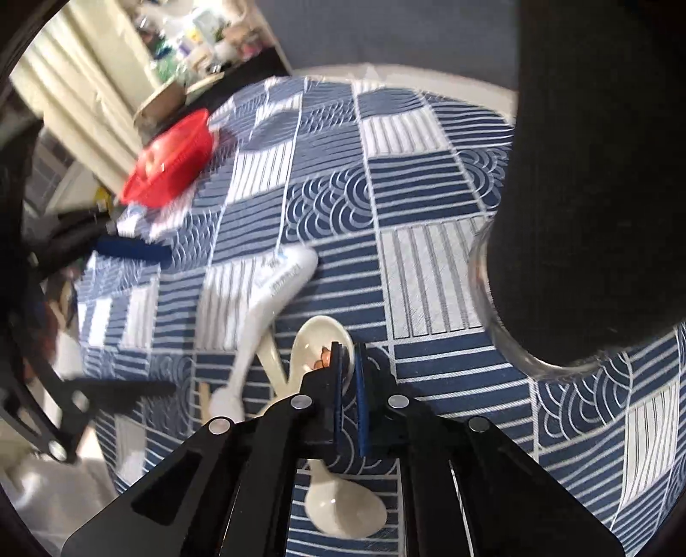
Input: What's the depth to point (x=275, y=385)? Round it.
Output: 6 in
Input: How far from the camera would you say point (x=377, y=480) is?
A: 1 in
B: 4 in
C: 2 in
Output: B
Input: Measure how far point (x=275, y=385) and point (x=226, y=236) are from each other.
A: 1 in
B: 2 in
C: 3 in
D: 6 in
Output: D
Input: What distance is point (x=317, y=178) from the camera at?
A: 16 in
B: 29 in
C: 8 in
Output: C
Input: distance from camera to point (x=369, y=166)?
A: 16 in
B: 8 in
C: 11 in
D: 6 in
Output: B
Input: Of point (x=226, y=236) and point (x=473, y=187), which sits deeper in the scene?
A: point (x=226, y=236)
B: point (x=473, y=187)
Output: A
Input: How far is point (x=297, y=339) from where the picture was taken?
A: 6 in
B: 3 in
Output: A
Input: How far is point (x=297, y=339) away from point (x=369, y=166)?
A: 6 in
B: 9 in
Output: A
